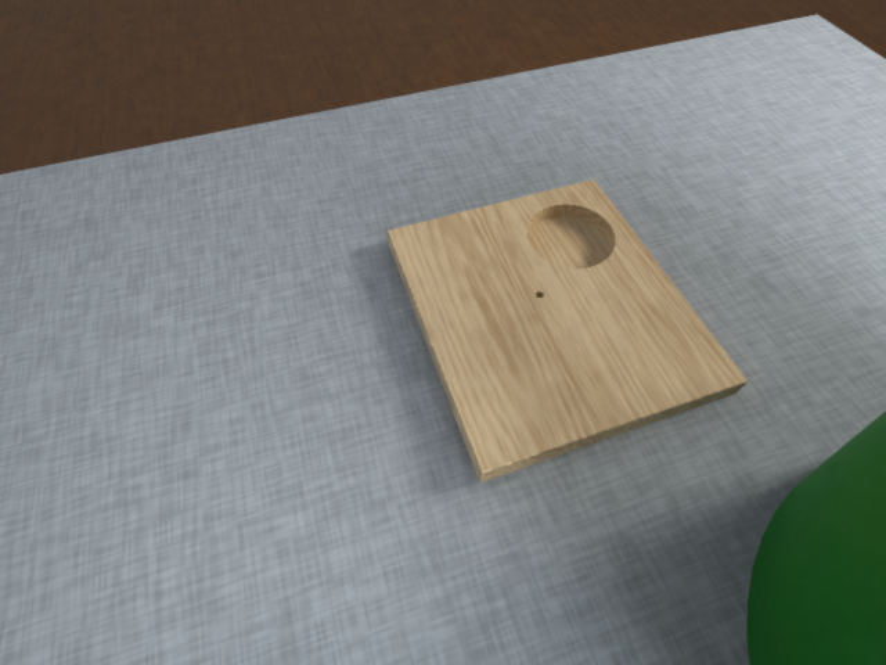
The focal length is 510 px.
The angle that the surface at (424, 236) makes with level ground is 0°.
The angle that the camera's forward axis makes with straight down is 34°.
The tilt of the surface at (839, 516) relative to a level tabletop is 84°.
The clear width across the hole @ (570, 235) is 5 centimeters.
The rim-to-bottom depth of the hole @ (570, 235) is 1 centimeter.
